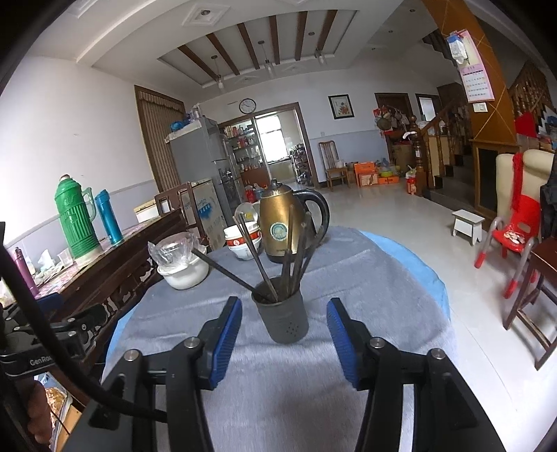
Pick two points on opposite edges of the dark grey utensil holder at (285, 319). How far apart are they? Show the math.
Physical span ≈ 7.3 cm
Opposite edges: (262, 320), (305, 309)
Apparent span = √((305 − 262)² + (320 − 309)²) = 44 px
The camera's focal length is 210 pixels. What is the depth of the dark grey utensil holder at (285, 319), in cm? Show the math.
Depth = focal length × physical span ÷ apparent span = 210 × 7.3 ÷ 44 = 34.8 cm
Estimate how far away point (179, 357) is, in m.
0.07
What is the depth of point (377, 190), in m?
3.52
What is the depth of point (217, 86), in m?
3.33
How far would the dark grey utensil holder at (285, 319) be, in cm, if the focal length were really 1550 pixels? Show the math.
Depth = focal length × physical span ÷ apparent span = 1550 × 7.3 ÷ 44 = 257.2 cm
